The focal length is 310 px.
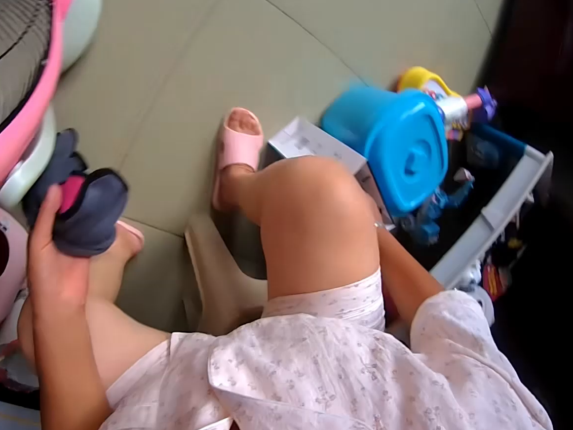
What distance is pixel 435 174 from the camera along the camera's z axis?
690mm

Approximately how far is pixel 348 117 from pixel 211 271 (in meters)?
0.45

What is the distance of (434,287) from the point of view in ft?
1.27

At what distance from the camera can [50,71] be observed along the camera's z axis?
0.714 ft

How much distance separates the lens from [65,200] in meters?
0.24

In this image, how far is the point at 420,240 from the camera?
1068mm

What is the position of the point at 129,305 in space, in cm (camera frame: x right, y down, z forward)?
(-49.1, 27.9, 83.5)

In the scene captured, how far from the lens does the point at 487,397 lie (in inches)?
5.48

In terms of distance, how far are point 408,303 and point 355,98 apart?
45.8 cm

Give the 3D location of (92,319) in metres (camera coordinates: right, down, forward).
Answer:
(-0.223, 0.118, 0.285)

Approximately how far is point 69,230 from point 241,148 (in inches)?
18.69

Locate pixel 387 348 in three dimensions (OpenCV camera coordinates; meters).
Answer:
(0.077, 0.097, 0.202)

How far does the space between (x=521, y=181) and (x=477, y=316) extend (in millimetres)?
671

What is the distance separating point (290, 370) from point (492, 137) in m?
1.08

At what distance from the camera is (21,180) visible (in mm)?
176

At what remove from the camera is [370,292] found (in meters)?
0.33

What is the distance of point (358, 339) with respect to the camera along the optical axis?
219 millimetres
